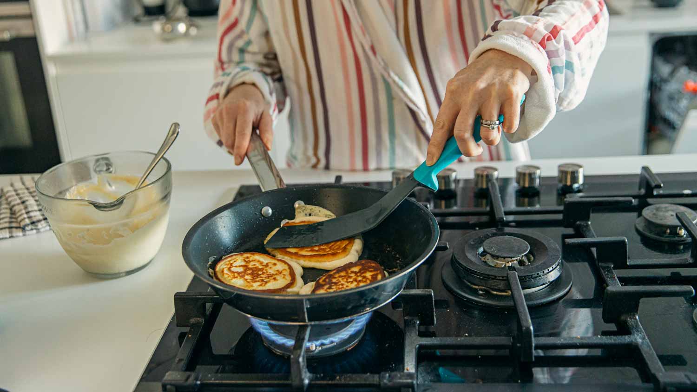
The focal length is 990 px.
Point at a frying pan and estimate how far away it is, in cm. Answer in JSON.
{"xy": [280, 199], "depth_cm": 116.0}
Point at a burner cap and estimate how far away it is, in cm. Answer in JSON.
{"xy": [506, 254], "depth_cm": 107.6}
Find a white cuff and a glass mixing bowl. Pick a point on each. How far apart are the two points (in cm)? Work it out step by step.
White cuff: pixel (537, 91), depth ≈ 110.0 cm
Glass mixing bowl: pixel (101, 226), depth ≈ 112.0 cm
Difference in the image plane ≈ 51.0 cm
Depth difference = 112.0 − 110.0 = 2.0 cm
Straight-line distance = √(difference in the image plane² + depth difference²) = √(51.0² + 2.0²) = 51.0 cm
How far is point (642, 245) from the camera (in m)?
1.147
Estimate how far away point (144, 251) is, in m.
1.174
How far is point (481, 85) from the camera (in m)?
1.046
